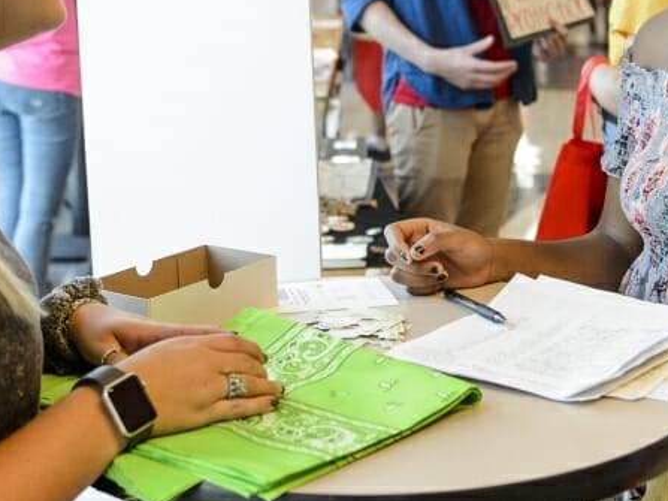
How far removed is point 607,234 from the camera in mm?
1889

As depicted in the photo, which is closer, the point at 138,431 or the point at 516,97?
the point at 138,431

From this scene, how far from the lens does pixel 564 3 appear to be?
368 cm

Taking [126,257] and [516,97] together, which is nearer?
[126,257]

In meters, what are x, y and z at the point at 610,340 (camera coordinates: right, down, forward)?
(0.27, 0.09, 1.41)

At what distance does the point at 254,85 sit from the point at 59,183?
99.4 inches

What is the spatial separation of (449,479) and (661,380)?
0.93 feet

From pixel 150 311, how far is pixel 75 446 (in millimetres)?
397

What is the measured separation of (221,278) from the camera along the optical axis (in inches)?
66.3

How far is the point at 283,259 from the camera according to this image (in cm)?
234

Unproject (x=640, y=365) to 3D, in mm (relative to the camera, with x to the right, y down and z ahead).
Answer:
(279, 105, 1333)

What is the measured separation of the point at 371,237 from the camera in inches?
130

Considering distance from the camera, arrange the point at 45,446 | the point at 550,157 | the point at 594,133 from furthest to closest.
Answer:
the point at 550,157 → the point at 594,133 → the point at 45,446

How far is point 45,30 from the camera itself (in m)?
1.32

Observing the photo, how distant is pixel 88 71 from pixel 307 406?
45.4 inches

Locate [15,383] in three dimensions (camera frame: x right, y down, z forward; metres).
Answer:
(-0.25, 0.11, 1.18)

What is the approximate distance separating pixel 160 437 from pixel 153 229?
3.77 ft

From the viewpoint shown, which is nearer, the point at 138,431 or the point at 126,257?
the point at 138,431

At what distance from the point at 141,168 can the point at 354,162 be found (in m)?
1.88

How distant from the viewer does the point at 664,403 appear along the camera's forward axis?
1283 mm

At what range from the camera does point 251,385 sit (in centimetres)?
127

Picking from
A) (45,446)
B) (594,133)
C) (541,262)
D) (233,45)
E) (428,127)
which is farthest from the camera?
(428,127)

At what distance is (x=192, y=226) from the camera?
2.34 metres
